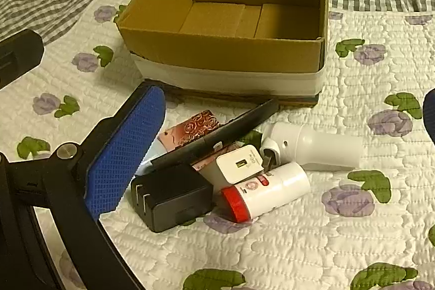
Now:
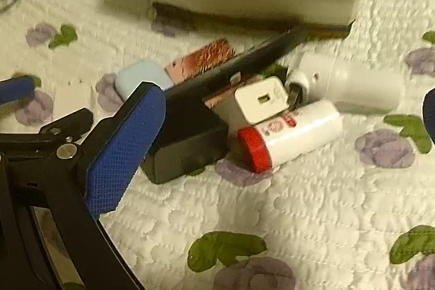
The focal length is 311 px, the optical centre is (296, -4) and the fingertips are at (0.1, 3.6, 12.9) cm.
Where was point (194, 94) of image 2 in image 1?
[183, 161]
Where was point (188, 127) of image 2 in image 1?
[180, 187]
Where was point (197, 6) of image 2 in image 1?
[183, 84]
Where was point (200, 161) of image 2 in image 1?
[191, 214]
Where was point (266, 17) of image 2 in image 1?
[242, 93]
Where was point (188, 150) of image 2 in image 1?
[181, 206]
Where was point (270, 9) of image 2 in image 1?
[245, 87]
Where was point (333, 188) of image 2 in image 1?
[301, 234]
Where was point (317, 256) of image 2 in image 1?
[286, 287]
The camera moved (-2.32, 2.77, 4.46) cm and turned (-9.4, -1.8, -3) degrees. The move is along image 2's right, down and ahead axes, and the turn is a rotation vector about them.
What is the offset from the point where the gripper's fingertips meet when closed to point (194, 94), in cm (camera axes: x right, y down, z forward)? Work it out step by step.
In image 1: (183, 161)
Lens distortion: too large to triangulate
Depth by eye ~ 22.4 cm
Right of the camera ~ -7.9 cm
Down from the camera ~ 7.7 cm
From the fingertips = (right, down, depth) - fingertips = (-7.9, 7.7, 22.4) - (0.1, 3.6, 12.9) = (-8.0, 4.1, 9.5) cm
Between the fingers? no
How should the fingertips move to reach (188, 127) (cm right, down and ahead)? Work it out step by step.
In image 1: (180, 187)
Lens distortion: too large to triangulate
Depth by eye ~ 18.9 cm
Right of the camera ~ -7.3 cm
Down from the camera ~ 8.9 cm
From the fingertips = (right, down, depth) - fingertips = (-7.3, 8.9, 18.9) - (0.1, 3.6, 12.9) = (-7.4, 5.3, 6.0) cm
Between the fingers? no
